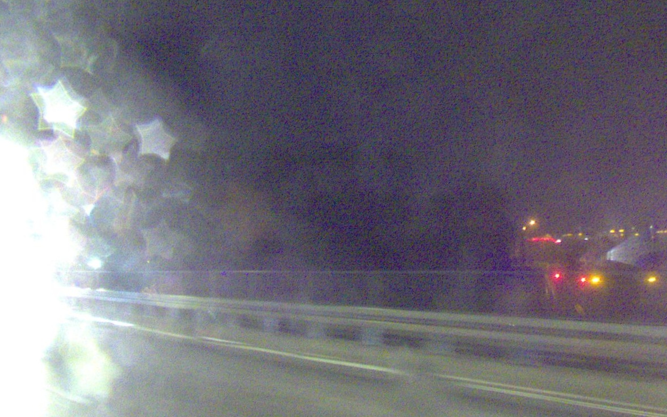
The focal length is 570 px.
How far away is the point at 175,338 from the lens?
1139 cm

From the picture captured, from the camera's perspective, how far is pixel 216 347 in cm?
1005

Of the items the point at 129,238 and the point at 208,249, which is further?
the point at 208,249

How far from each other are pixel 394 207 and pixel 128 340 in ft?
176

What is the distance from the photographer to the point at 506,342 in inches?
339

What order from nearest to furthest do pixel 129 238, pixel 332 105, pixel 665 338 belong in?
pixel 332 105, pixel 665 338, pixel 129 238

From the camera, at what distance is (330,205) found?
68.9 metres

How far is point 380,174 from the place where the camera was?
63704 millimetres

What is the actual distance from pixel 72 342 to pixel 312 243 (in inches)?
1563

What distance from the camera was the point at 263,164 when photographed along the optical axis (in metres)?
57.6

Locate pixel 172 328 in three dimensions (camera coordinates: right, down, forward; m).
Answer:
(-3.60, 2.61, 12.43)

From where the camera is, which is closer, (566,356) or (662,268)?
(566,356)

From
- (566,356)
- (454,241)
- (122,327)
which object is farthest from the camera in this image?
(454,241)

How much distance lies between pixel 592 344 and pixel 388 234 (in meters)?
57.1

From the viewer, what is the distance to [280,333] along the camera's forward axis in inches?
418

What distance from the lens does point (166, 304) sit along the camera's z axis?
13419 millimetres

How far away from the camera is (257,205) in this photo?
64113 mm

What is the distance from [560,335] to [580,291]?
124 inches

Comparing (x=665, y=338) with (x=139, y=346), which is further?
(x=139, y=346)

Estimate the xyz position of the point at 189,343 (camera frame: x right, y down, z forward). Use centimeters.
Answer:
(-283, 256, 1085)

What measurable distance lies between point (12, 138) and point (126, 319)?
4735cm

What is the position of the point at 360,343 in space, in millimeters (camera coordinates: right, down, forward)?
(429, 2146, 9122)

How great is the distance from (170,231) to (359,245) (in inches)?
1726
